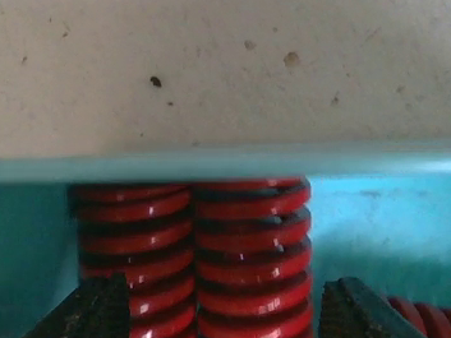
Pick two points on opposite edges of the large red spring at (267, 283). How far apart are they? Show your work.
True size ≈ 2.6 cm
Edge pixels: (199, 285), (310, 283)
Size in the image = √((310 - 199)² + (285 - 283)²) = 111 px
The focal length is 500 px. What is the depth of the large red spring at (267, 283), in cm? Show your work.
Depth = focal length × true size / size in the image = 500 × 2.6 / 111 = 11.7 cm
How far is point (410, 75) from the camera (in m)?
0.14
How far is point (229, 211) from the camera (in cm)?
11.1
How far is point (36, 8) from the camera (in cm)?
14.0
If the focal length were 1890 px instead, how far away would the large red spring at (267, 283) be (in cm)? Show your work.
Depth = focal length × true size / size in the image = 1890 × 2.6 / 111 = 44.3 cm
